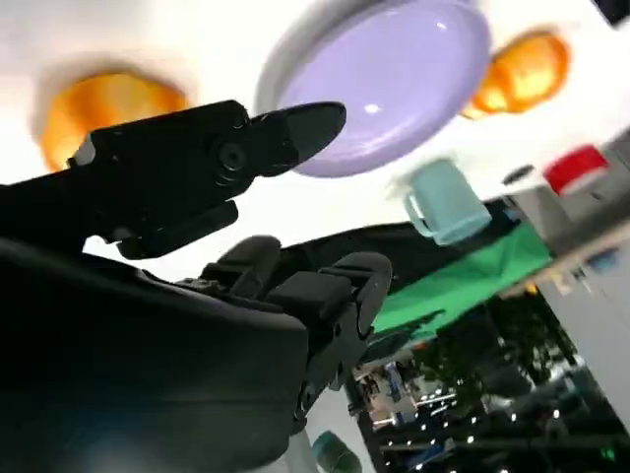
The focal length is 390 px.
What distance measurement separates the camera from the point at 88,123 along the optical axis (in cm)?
21.8

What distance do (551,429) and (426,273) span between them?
517.3 cm

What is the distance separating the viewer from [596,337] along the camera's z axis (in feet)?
7.63

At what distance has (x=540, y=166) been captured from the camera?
69.7cm

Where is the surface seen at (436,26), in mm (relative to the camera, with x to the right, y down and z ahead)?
(91, -161, 288)

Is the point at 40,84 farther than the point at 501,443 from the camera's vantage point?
No

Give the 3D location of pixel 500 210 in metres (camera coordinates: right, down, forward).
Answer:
(0.562, -0.090, 1.169)

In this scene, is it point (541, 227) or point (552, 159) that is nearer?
point (552, 159)

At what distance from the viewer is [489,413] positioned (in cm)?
526.2

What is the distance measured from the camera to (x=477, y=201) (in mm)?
509

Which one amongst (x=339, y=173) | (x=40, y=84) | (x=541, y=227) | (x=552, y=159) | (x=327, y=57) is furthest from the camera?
(x=541, y=227)

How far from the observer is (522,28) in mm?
342

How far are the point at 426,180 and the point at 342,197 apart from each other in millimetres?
118

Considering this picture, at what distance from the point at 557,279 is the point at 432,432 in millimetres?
3986

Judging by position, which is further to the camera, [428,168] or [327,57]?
[428,168]

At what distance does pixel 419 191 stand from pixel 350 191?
0.322 feet

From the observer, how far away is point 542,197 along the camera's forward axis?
7.257 feet

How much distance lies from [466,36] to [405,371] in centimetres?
541.2

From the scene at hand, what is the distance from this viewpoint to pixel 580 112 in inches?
21.65

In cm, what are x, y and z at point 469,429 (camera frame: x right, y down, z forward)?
(214.5, 265.6, 535.5)

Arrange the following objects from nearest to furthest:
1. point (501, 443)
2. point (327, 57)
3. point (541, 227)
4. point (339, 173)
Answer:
1. point (327, 57)
2. point (339, 173)
3. point (541, 227)
4. point (501, 443)

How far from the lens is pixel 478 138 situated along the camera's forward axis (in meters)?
0.51

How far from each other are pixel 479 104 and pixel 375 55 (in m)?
0.15
